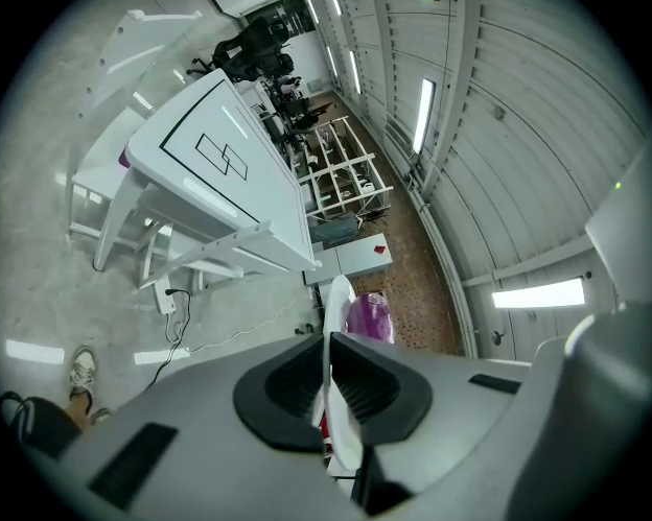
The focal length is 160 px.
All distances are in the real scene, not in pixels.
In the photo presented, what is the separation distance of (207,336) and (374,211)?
3.00 m

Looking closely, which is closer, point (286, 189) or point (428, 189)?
point (286, 189)

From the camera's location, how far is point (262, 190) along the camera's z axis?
1.507 feet

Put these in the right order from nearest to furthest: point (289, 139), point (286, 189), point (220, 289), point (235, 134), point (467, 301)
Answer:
point (235, 134), point (286, 189), point (220, 289), point (467, 301), point (289, 139)

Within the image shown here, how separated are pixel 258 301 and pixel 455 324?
320.2cm

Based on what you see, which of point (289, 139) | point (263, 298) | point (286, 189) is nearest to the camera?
point (286, 189)

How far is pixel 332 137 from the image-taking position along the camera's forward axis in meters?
3.64

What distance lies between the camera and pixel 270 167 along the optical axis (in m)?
0.56

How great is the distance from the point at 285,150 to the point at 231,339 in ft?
13.35

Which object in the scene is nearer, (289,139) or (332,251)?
(332,251)

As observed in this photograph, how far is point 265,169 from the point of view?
52.0cm

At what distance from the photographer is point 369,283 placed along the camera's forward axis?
287.3 centimetres

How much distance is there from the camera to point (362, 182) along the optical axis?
9.126ft

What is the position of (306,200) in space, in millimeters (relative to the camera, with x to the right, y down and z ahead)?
(-368, -1144, 2894)

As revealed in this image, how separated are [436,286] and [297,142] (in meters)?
4.33

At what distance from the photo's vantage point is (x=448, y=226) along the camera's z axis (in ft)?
8.16

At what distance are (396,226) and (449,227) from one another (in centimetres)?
101.7

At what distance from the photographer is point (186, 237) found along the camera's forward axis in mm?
467

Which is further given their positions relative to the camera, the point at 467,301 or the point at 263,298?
the point at 467,301

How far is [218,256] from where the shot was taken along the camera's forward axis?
389 millimetres

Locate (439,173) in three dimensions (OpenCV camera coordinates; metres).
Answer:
(1.800, -1.372, 2.006)

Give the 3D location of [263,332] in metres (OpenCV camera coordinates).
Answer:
(-0.560, 0.654, 1.297)

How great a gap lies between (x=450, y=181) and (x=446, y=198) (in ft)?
1.20
